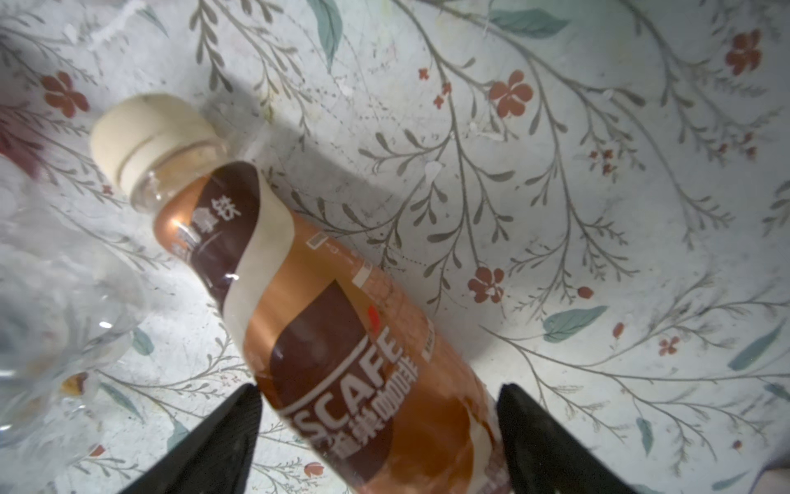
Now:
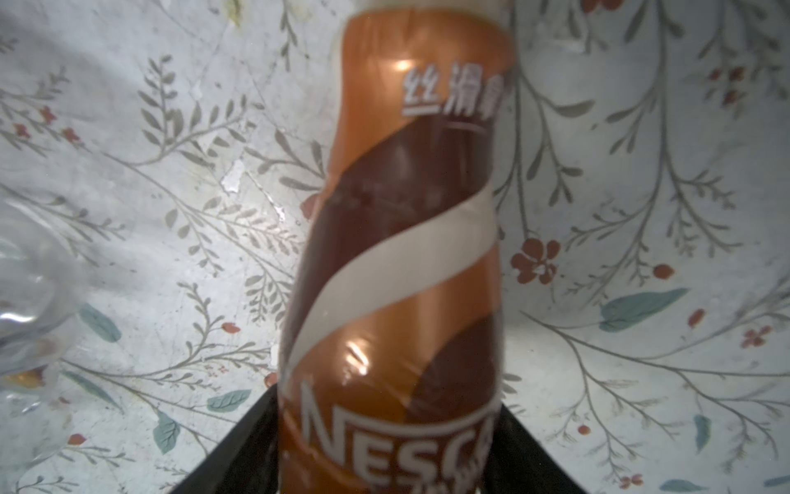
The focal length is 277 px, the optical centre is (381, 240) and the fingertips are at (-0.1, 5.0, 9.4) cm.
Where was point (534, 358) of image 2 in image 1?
[495, 366]
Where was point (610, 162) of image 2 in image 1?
[532, 212]
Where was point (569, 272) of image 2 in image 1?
[513, 293]
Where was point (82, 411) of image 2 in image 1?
[107, 422]
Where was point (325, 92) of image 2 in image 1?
[328, 166]
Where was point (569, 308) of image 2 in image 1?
[517, 323]
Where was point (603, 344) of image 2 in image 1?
[549, 353]
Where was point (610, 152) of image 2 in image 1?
[531, 204]
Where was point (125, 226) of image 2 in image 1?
[171, 258]
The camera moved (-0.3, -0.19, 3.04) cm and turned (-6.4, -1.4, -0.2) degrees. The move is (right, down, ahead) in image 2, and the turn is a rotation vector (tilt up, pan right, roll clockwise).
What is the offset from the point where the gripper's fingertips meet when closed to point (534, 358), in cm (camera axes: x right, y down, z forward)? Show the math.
In image 1: (495, 366)
Lens distortion: small
Corrected for the turn = (495, 366) rotated by (6.4, 1.4, 0.2) degrees = (498, 332)
Disparity in x = 498 - 534 = -36 px
Pixels from centre = 498 - 381 = 117 px
Depth = (focal length · move right - pixels from centre · move ahead) / disparity = (277 · (-0.3) - 117 · 3.04) / (-36) = (-83.1 - 355.68) / (-36) = -438.78 / (-36) = 12.2 cm
Right of the camera ≈ 6.8 cm
Down from the camera ≈ 4.9 cm
Offset = (right, down, depth) - fingertips = (6.8, 4.9, 12.2) - (-0.1, 5.0, 9.4) = (6.9, -0.1, 2.8) cm
Would closing now pinch that exact spot? no
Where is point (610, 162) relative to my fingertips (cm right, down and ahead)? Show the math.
In image 1: (532, 212)
Lens distortion: small
Corrected for the turn = (532, 212) rotated by (6.4, 1.4, 0.2) degrees = (544, 180)
Disparity in x = 544 - 610 = -66 px
Pixels from centre = 544 - 381 = 163 px
Depth = (focal length · move right - pixels from centre · move ahead) / disparity = (277 · (-0.3) - 163 · 3.04) / (-66) = (-83.1 - 495.52) / (-66) = -578.62 / (-66) = 8.8 cm
Right of the camera ≈ 7.3 cm
Down from the camera ≈ -2.3 cm
Offset = (right, down, depth) - fingertips = (7.3, -2.3, 8.8) - (-0.1, 5.0, 9.4) = (7.4, -7.3, -0.6) cm
Would closing now pinch that exact spot? no
